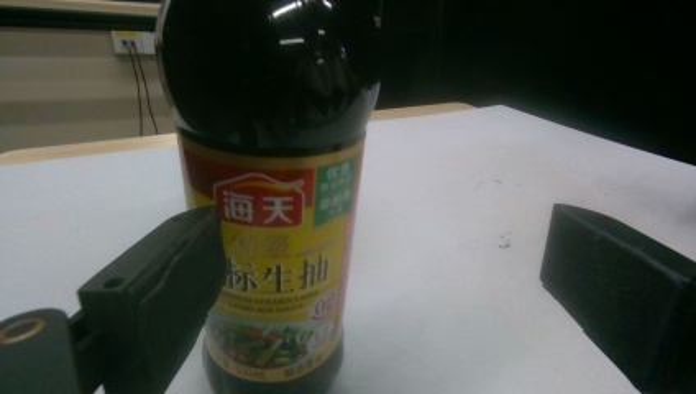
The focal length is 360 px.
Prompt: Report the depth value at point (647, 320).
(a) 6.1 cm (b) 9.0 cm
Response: (a) 6.1 cm

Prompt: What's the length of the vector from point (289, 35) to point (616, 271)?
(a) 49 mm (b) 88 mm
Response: (b) 88 mm

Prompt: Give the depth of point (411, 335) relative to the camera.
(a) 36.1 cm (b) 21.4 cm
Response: (b) 21.4 cm

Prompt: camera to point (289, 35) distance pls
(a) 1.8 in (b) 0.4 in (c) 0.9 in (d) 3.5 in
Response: (d) 3.5 in

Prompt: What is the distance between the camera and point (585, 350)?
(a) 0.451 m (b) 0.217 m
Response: (b) 0.217 m

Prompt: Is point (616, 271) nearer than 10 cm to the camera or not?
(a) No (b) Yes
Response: (b) Yes

